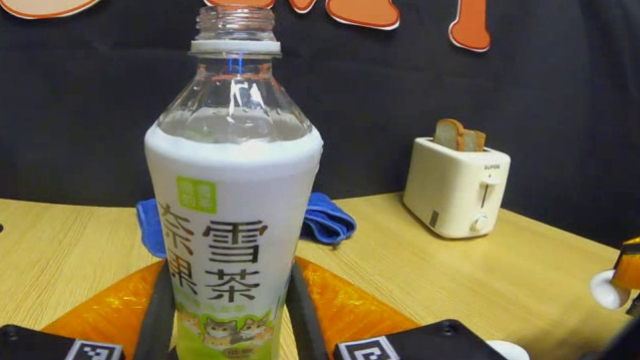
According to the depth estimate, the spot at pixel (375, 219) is 59.4 cm from the camera.
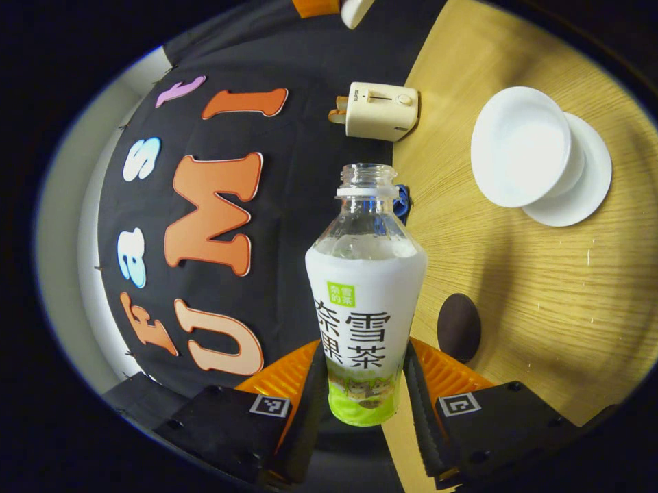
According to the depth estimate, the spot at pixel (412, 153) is 41.2 cm from the camera.
